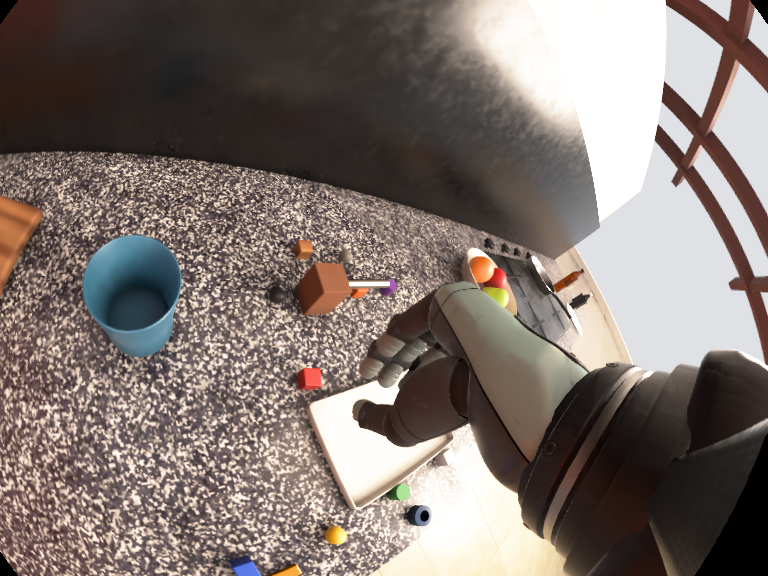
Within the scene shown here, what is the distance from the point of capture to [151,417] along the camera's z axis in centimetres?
20.9

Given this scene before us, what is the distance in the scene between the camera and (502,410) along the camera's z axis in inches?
2.71

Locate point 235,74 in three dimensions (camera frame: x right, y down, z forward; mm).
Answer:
(-238, -342, 313)

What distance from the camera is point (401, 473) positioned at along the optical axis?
1.195 feet

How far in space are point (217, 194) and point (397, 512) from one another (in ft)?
1.96

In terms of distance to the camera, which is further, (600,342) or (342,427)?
(600,342)

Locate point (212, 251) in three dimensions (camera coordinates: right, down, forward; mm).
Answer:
(-258, -55, 366)

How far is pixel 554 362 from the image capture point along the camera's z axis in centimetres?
7.0

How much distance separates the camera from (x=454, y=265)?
33.40 inches

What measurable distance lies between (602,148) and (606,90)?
591 millimetres

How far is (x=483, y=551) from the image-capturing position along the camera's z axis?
48.91 inches

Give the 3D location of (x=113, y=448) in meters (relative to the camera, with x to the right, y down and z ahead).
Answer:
(-0.283, 0.168, 0.159)

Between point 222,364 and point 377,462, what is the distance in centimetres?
25.4

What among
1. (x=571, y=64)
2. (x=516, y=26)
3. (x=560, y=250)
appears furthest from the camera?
(x=560, y=250)

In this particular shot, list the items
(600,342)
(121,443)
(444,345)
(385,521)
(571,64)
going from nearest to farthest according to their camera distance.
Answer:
(444,345), (121,443), (385,521), (571,64), (600,342)

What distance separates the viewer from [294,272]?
0.45 metres

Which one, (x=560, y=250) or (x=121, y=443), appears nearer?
(x=121, y=443)

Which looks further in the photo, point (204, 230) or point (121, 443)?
point (204, 230)

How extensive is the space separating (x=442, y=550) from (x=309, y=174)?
6.445 ft

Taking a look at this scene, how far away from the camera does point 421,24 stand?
33.6 centimetres

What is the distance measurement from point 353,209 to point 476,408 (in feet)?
2.07

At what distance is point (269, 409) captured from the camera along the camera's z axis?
1.015 ft

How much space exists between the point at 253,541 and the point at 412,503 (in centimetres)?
24.6
